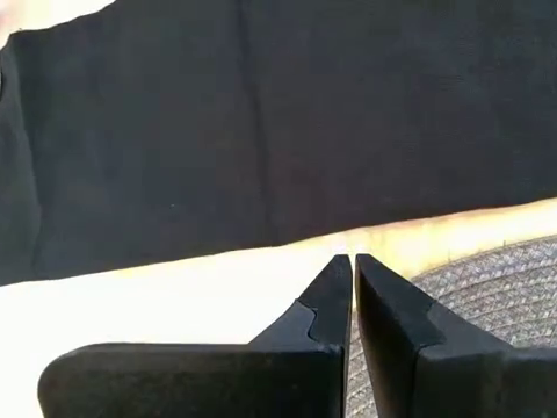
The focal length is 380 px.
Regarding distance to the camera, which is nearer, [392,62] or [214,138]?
[392,62]

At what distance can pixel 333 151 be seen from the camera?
0.450ft

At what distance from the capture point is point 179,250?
162 millimetres

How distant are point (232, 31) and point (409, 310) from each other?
5.13 inches

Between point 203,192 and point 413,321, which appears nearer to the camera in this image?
point 413,321

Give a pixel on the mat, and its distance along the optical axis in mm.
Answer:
(541, 289), 110 mm

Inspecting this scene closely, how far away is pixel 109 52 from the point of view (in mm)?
175

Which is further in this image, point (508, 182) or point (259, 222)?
point (259, 222)

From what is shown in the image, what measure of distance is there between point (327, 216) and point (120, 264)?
99 mm

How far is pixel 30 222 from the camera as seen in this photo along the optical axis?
193mm

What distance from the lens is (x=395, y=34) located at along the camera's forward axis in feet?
0.426

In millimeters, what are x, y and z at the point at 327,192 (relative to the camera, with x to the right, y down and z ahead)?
(18, -6, 138)

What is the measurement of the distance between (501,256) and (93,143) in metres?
0.173

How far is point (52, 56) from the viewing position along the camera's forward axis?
186mm

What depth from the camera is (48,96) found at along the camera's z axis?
0.187m

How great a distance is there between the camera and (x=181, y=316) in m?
0.162

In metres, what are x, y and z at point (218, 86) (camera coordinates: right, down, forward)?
(-0.024, -0.050, 0.155)

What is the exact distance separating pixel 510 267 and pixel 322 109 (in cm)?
8.4
